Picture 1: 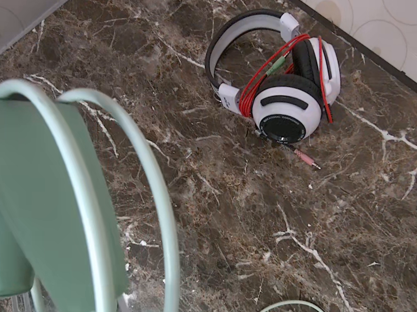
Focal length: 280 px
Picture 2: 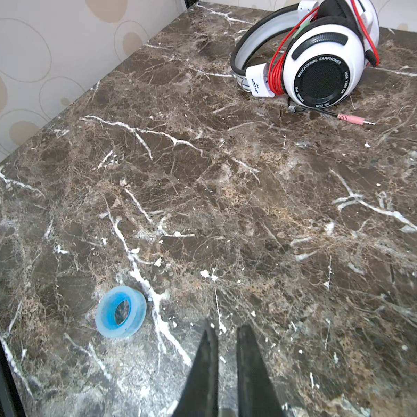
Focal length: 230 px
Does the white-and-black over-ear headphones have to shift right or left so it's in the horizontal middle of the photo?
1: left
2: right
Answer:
1: left
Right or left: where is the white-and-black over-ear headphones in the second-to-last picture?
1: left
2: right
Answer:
2: right
